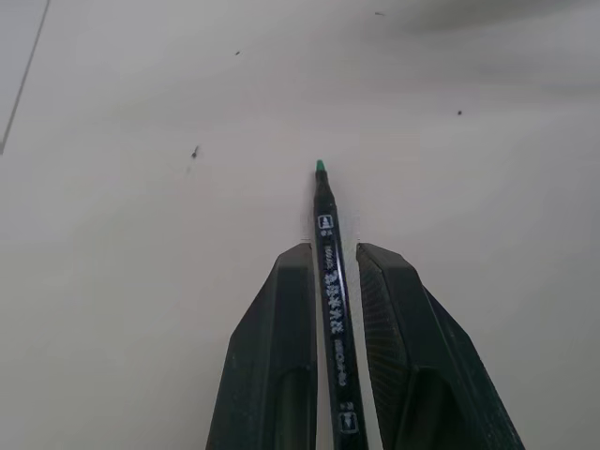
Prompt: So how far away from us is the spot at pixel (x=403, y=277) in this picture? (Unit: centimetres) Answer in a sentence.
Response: In camera coordinates, the spot at pixel (x=403, y=277) has a depth of 7.5cm.

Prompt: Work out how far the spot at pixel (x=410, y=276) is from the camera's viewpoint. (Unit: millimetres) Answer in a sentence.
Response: Relative to the camera, the spot at pixel (x=410, y=276) sits at a depth of 75mm.

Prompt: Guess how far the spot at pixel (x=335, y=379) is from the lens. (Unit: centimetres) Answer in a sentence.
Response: The distance from the camera to the spot at pixel (x=335, y=379) is 11.2cm.

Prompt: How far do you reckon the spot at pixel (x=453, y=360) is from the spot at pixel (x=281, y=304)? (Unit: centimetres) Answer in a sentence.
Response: The vector from the spot at pixel (x=453, y=360) to the spot at pixel (x=281, y=304) has a length of 3.1cm.

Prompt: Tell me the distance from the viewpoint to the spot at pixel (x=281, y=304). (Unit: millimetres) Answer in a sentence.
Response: From the lens, the spot at pixel (x=281, y=304) is about 70mm away.

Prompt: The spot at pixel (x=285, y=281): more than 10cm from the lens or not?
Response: no

